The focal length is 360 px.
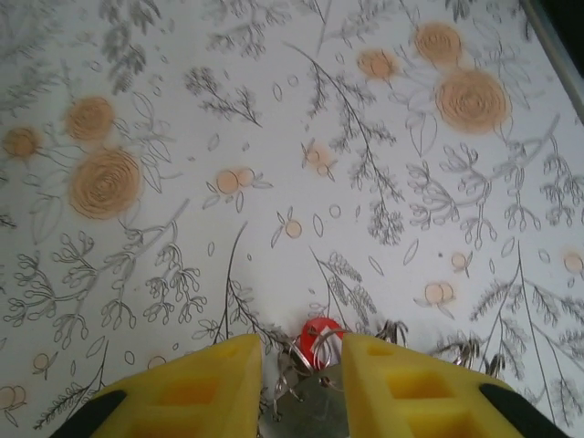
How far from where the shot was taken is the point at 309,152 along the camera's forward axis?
0.188 meters

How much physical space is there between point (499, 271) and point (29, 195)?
0.793ft

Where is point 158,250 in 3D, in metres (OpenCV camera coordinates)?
(-0.068, 0.015, 0.176)

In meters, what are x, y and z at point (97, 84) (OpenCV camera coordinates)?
(-0.114, -0.078, 0.203)

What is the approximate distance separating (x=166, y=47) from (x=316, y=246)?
0.148 meters

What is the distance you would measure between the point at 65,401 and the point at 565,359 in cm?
22.6

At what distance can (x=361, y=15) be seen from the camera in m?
0.210

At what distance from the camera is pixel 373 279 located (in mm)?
170

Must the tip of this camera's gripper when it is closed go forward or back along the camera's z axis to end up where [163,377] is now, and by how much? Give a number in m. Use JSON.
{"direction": "back", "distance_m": 0.024}

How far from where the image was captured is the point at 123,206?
0.601 ft

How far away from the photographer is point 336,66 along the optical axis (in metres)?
0.202

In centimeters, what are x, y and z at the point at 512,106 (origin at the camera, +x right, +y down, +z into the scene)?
(11.9, -6.2, 19.2)

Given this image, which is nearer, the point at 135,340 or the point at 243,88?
the point at 135,340

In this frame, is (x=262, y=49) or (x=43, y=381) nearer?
(x=43, y=381)

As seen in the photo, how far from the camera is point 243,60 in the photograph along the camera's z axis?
0.671ft

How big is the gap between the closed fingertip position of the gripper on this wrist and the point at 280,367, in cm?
7.5

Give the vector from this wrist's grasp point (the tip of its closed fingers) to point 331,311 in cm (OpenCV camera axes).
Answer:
(1.5, 0.9, 7.3)

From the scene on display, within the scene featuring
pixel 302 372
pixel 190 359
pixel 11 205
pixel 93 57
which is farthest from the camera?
pixel 93 57

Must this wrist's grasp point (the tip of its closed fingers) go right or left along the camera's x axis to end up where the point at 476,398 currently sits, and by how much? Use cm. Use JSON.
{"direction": "right", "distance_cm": 2.9}

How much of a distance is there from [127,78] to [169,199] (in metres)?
0.081

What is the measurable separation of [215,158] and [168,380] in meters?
0.137

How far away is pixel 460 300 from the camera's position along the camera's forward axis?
0.545 ft

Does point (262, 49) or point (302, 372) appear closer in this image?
point (302, 372)

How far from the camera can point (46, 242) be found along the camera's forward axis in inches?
7.05

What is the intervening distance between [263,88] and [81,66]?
109 mm

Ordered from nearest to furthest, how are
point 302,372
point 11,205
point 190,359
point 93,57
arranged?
point 190,359 < point 302,372 < point 11,205 < point 93,57

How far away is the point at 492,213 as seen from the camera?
17.7cm
